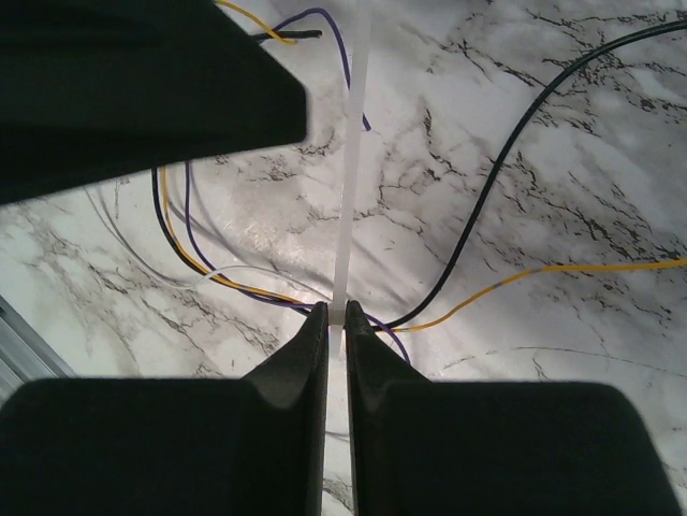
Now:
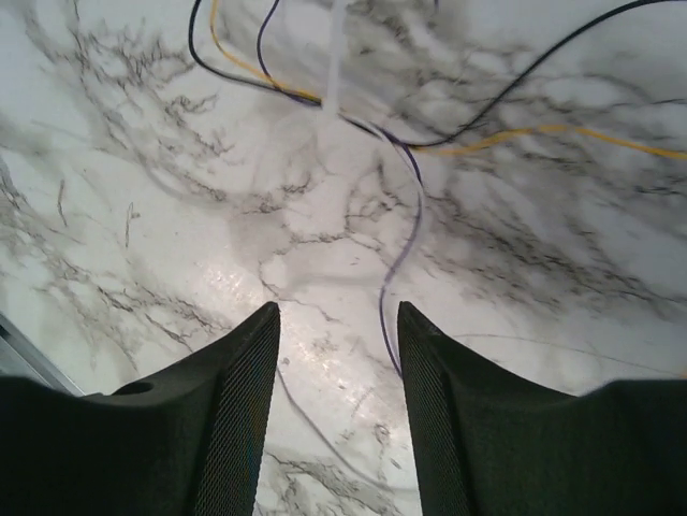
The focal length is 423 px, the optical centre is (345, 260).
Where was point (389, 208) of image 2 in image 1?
[437, 176]
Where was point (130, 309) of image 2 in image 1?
[124, 291]
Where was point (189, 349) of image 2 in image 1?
[192, 342]
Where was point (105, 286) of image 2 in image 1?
[96, 264]
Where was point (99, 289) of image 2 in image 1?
[90, 267]
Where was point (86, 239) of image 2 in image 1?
[73, 208]
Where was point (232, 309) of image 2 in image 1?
[238, 298]
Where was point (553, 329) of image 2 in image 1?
[658, 348]
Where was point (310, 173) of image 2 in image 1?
[334, 129]
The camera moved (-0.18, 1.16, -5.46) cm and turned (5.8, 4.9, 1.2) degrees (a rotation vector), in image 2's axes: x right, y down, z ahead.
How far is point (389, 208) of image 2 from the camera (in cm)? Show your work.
Same point in image 1: (437, 176)
Lens distortion: small
Without the rotation = (437, 176) rotated by (-5.8, -4.9, -1.2) degrees = (397, 219)
Parallax in y = 219 − 208 = 11 px
Pixels from centre = 219 − 260 = -41 px
Depth = (focal length × move down − pixels from centre × move ahead) / parallax = (423 × 1.16 − (-41) × (-5.46)) / 11 = (490.68 − 223.86) / 11 = 266.82 / 11 = 24.3 cm
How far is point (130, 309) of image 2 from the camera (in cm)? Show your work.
Same point in image 1: (124, 291)
Lens distortion: small
Without the rotation = (124, 291) rotated by (-5.8, -4.9, -1.2) degrees = (73, 343)
Parallax in x = 73 − 130 = -57 px
Pixels from centre = 73 − 345 = -272 px
Depth = (focal length × move right − pixels from centre × move ahead) / parallax = (423 × (-0.18) − (-272) × (-5.46)) / (-57) = (-76.14 − 1485.12) / (-57) = -1561.26 / (-57) = 27.4 cm
